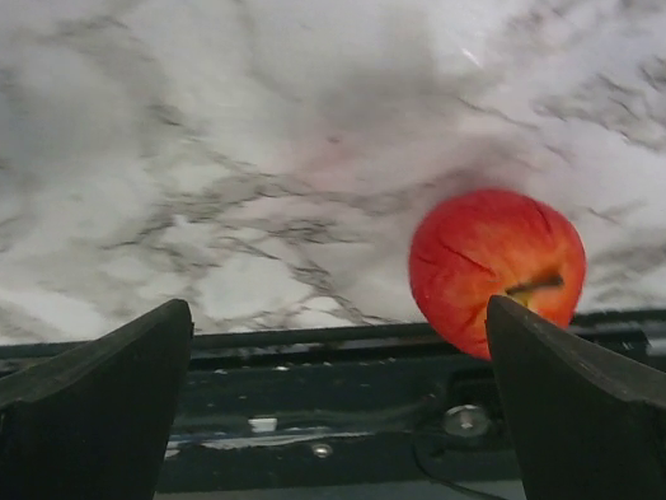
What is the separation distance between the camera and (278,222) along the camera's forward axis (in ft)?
0.758

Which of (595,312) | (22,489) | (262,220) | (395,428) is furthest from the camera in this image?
(395,428)

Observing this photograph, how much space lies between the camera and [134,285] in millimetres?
257

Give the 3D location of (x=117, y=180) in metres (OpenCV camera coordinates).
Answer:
(-0.094, -0.031, 0.222)

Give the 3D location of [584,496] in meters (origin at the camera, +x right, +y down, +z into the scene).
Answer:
(0.044, 0.043, 0.084)

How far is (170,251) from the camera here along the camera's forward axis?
0.244m

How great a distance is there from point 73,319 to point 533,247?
0.235 m

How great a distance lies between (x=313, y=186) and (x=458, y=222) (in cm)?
6.5

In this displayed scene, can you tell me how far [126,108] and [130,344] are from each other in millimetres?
127

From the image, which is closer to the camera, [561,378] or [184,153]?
[561,378]

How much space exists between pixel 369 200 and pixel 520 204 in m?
0.065

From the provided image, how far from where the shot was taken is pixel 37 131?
21.1 centimetres

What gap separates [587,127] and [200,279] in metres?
0.191

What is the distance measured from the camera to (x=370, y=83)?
0.192 metres

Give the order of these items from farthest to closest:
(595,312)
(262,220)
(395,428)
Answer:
(395,428) → (595,312) → (262,220)

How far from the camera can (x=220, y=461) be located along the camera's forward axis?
13.47 inches

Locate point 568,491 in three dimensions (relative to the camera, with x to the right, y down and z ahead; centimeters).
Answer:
(4.4, 4.5, 9.1)

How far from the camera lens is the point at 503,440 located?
12.08 inches

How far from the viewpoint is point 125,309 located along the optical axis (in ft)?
0.877

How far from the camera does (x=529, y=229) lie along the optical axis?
188mm

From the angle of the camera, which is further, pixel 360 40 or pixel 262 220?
pixel 262 220

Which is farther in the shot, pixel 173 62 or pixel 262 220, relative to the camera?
pixel 262 220

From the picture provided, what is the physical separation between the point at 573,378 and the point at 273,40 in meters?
0.155
